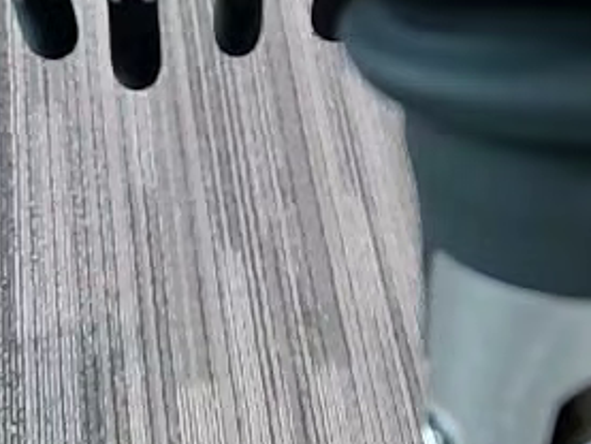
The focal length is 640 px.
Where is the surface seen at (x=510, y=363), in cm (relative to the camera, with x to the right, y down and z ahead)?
(2.2, 1.5, 7.3)

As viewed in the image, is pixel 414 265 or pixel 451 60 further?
pixel 414 265

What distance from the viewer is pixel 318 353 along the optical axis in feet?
1.570

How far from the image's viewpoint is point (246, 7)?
0.166 meters

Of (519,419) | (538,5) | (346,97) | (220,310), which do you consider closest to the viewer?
(538,5)

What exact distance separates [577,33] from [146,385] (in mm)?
402

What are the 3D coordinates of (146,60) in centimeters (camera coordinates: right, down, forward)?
(-4.0, -4.4, 16.8)

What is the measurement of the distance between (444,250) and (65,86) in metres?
0.446

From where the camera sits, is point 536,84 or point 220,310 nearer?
point 536,84

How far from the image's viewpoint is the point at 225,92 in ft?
1.703

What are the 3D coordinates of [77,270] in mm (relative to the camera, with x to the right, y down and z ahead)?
(-146, 32, 421)

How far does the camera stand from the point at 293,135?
534 millimetres

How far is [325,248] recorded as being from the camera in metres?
0.510

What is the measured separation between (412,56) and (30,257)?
0.399 metres

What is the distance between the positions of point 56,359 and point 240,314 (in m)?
0.130

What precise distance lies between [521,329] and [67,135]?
0.429 meters

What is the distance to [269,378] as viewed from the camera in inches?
17.95

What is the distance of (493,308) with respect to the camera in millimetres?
69

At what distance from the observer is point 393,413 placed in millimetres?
490

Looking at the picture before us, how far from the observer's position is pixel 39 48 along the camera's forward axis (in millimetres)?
168

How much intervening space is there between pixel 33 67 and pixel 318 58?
249mm

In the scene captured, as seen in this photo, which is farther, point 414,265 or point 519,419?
point 414,265

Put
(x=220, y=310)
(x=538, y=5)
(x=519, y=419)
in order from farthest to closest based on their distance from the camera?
(x=220, y=310), (x=519, y=419), (x=538, y=5)
